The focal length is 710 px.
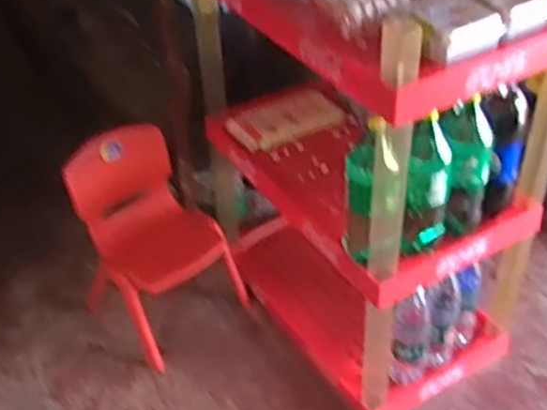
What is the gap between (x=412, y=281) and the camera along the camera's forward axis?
4.630 feet

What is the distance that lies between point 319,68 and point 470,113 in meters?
0.288

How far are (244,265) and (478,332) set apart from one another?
0.639 metres

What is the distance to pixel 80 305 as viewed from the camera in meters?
1.932

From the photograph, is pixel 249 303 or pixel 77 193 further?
pixel 249 303

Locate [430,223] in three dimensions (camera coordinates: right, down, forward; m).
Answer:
(0.308, 0.038, 1.384)

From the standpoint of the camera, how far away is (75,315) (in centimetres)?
190.7

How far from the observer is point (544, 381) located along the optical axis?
64.46 inches

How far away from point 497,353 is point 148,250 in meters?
0.892

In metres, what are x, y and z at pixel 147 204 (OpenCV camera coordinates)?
(-0.304, 0.002, 1.766)

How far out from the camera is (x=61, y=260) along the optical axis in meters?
2.040

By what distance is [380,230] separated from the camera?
51.45 inches

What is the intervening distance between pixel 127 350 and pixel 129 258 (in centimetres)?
28.0

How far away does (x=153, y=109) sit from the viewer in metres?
2.282

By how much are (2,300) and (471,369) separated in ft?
4.060

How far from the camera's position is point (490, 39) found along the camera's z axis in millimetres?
1157

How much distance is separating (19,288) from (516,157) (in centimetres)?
134.1

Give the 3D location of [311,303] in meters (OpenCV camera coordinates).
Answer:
(0.099, 0.253, 1.795)

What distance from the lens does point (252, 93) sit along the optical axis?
1.751m
